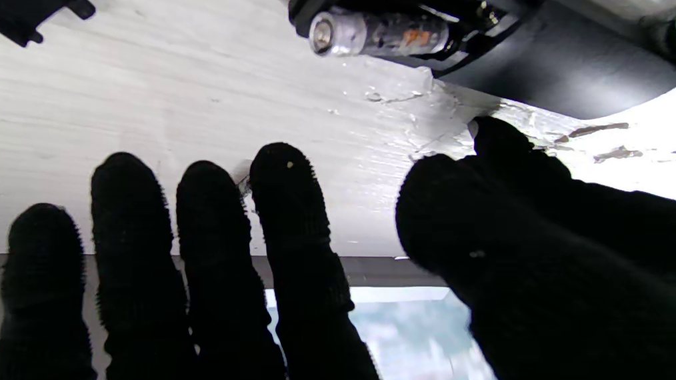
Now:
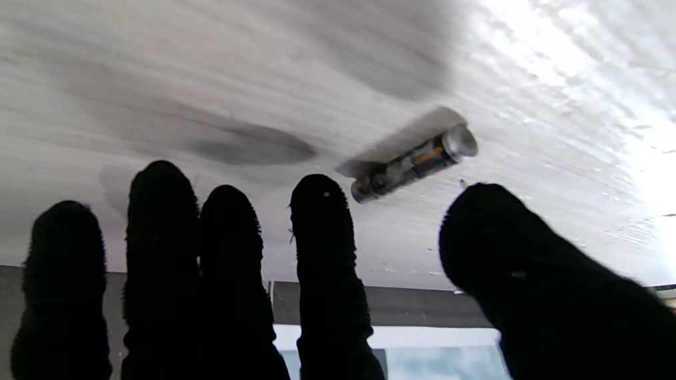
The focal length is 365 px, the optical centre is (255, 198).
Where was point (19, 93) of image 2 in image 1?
[48, 166]
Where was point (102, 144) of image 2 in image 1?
[88, 182]
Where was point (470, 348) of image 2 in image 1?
[406, 302]
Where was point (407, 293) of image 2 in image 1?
[348, 260]
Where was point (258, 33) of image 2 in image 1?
[146, 144]
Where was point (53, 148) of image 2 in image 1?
[63, 185]
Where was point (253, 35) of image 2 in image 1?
[145, 145]
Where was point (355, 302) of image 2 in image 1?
on the gripper
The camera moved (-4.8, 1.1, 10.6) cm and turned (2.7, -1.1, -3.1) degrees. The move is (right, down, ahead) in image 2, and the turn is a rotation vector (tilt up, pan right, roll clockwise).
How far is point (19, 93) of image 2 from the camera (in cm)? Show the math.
In image 1: (48, 166)
Lens distortion: small
Corrected for the turn = (48, 166) rotated by (-2.7, 1.1, 3.1) degrees = (59, 173)
Disparity in y = 173 - 93 = 80 px
Pixels from centre = 173 - 198 = -25 px
Depth = (focal length * move down - pixels from centre * move ahead) / disparity = (365 * 1.1 - (-25) * 10.6) / 80 = (401.5 - (-265)) / 80 = 666.5 / 80 = 8.3 cm
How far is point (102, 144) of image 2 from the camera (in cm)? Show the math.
In image 1: (88, 182)
Lens distortion: small
Corrected for the turn = (88, 182) rotated by (-2.7, 1.1, 3.1) degrees = (97, 191)
Disparity in y = 191 - 144 = 47 px
Pixels from centre = 191 - 198 = -7 px
Depth = (focal length * move down - pixels from centre * move ahead) / disparity = (365 * 1.1 - (-7) * 10.6) / 47 = (401.5 - (-74.2)) / 47 = 475.7 / 47 = 10.1 cm
